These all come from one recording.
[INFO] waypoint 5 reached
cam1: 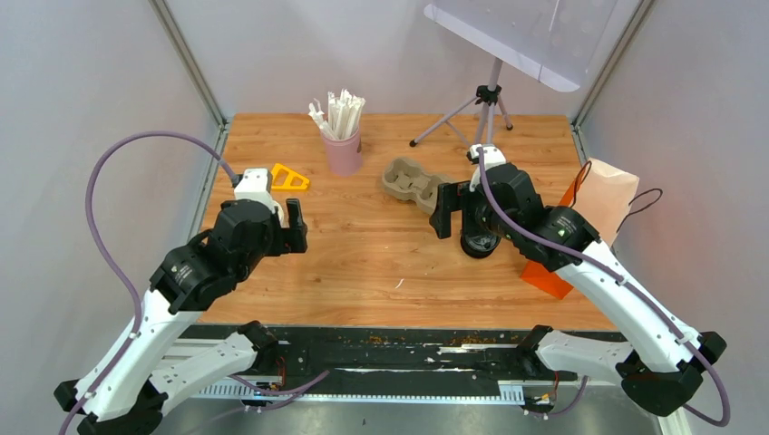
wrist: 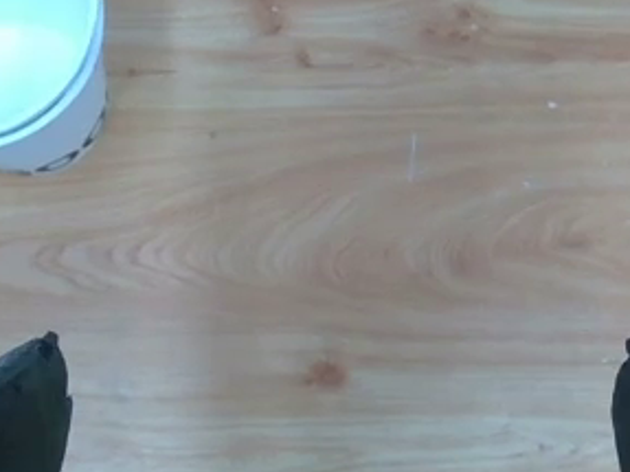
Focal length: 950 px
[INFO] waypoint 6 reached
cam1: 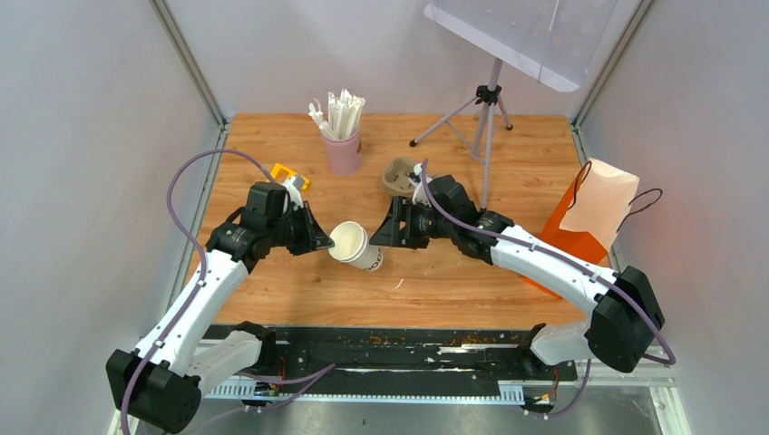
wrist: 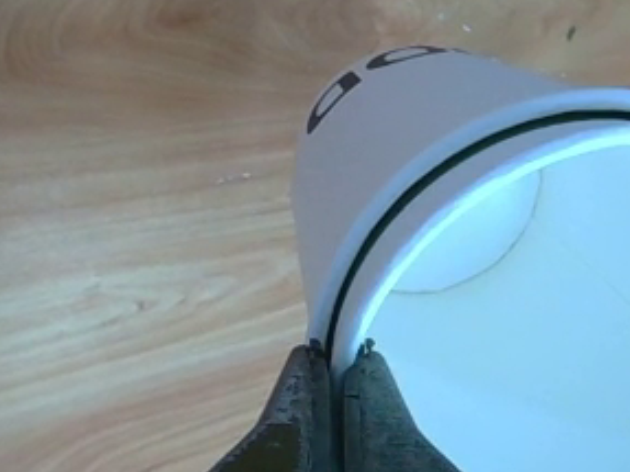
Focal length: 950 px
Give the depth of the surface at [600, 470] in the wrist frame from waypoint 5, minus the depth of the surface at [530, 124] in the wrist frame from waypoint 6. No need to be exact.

280 mm

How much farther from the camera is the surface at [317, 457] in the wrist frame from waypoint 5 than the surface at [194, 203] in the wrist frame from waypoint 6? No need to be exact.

91 mm

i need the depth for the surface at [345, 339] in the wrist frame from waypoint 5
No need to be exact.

about 417 mm

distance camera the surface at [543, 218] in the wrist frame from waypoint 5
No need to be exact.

about 431 mm

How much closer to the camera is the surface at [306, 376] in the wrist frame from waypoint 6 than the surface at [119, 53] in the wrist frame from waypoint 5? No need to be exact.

301 mm

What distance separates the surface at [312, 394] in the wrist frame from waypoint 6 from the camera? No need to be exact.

about 118 mm

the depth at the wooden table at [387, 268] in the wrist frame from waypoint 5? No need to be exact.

about 423 mm

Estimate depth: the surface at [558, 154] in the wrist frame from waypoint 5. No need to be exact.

about 436 mm

